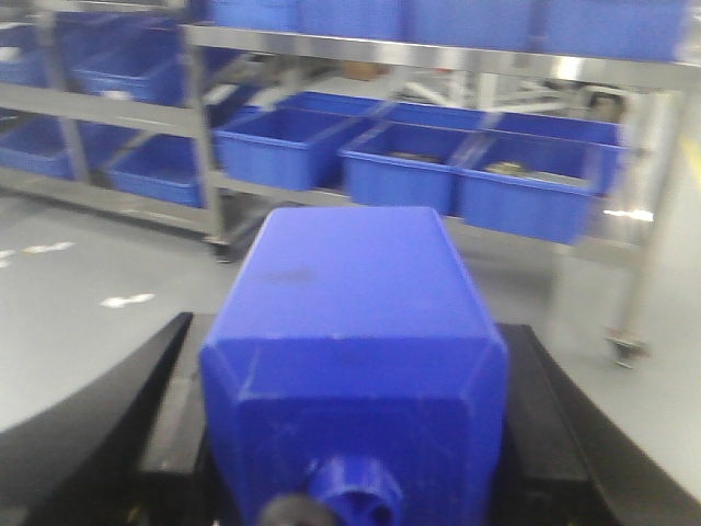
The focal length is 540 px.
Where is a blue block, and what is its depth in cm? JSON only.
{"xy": [354, 356], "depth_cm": 7.9}
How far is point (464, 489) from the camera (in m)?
0.080
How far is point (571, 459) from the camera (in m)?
0.076
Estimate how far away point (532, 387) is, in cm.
9.1
